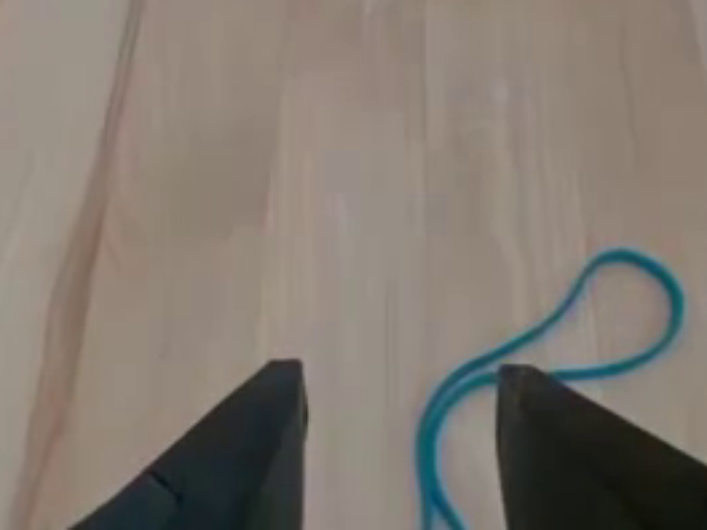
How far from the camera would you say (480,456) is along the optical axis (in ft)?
0.736

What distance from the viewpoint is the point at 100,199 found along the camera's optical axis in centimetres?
24.9

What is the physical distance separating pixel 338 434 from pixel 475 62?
132 millimetres

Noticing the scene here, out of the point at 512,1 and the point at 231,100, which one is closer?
the point at 231,100

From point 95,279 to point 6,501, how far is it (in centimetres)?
6.2

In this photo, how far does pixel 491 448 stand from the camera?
0.740 feet

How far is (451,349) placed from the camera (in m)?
0.237

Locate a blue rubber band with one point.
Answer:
(432,440)

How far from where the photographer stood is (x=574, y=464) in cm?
8.1

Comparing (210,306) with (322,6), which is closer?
(210,306)

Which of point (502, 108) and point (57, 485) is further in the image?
point (502, 108)

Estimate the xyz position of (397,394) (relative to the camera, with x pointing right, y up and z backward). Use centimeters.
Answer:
(1.1, -3.4, -23.0)

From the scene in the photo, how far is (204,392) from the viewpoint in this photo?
226 mm

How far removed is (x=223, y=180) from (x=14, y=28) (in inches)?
3.55

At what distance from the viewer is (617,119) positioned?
0.278 metres

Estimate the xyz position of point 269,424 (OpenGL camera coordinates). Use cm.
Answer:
(-0.8, -1.6, -8.6)

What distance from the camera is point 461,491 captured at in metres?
0.220

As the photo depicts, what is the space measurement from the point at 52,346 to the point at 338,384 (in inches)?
3.01
